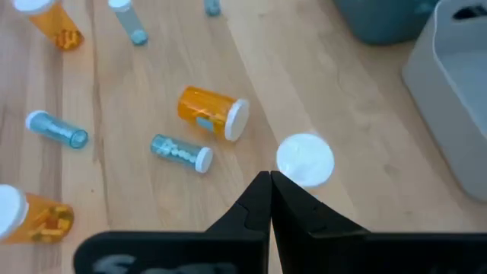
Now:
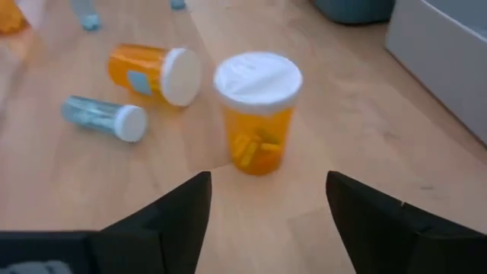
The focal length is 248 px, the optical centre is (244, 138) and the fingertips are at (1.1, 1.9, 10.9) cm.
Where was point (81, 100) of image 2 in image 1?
[163, 139]
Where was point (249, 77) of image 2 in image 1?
[298, 160]
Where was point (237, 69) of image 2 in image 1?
[290, 151]
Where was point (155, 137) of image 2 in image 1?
[219, 166]
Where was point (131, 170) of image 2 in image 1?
[207, 193]
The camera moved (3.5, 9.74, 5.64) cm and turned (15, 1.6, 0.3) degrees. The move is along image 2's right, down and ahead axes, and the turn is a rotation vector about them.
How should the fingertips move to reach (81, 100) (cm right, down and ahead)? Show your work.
Same point in image 1: (163, 139)
Lens distortion: small
Without the rotation = (163, 139) rotated by (-15, -1.6, -0.3) degrees = (152, 206)
Parallax in y = 206 - 100 = 106 px
Pixels from centre = 206 - 138 = 68 px
Depth = (focal length * move down - pixels from centre * move ahead) / parallax = (248 * 9.74 - 68 * 5.64) / 106 = (2415.52 - 383.52) / 106 = 2032 / 106 = 19.2 cm
Right of the camera ~ -12.8 cm
Down from the camera ~ -3.0 cm
Offset = (right, down, depth) - fingertips = (-12.8, -3.0, 19.2) - (1.1, 1.9, 10.9) = (-13.9, -4.9, 8.3) cm
Between the fingers? no
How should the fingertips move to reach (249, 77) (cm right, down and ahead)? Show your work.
Same point in image 1: (298, 160)
Lens distortion: small
Without the rotation = (298, 160) rotated by (-15, -1.6, -0.3) degrees = (294, 228)
Parallax in y = 228 - 77 = 151 px
Pixels from centre = 228 - 138 = 90 px
Depth = (focal length * move down - pixels from centre * move ahead) / parallax = (248 * 9.74 - 90 * 5.64) / 151 = (2415.52 - 507.6) / 151 = 1907.92 / 151 = 12.6 cm
Right of the camera = (x - centre x) * depth / focal length = (249 - 244) * 12.6 / 248 = 0.3 cm
Down from the camera = (y - centre y) * depth / focal length = (77 - 138) * 12.6 / 248 = -3.1 cm
Offset = (right, down, depth) - fingertips = (0.3, -3.1, 12.6) - (1.1, 1.9, 10.9) = (-0.8, -5.0, 1.7) cm
Between the fingers? no
